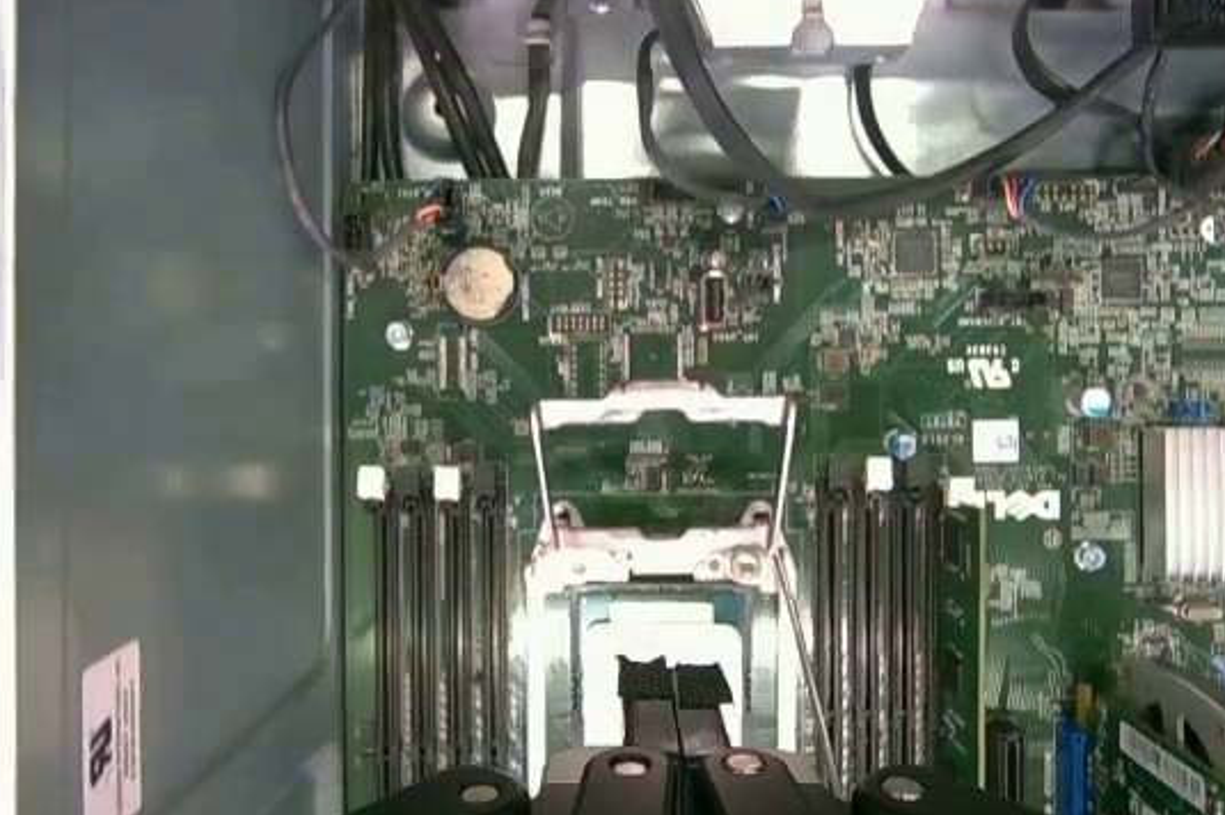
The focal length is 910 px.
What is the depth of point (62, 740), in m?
0.139
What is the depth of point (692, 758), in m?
0.122
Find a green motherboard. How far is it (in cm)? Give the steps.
Position in the image: (976, 388)
Endpoints: (840, 776), (858, 220)
Size in the image = sqrt((858 - 840)^2 + (776 - 220)^2) = 556 px
Physical size ≈ 15.8 cm
Distance from the camera = focal length * physical size / size in the image = 910 * 15.8 / 556 = 25.9 cm
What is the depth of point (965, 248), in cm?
25.7
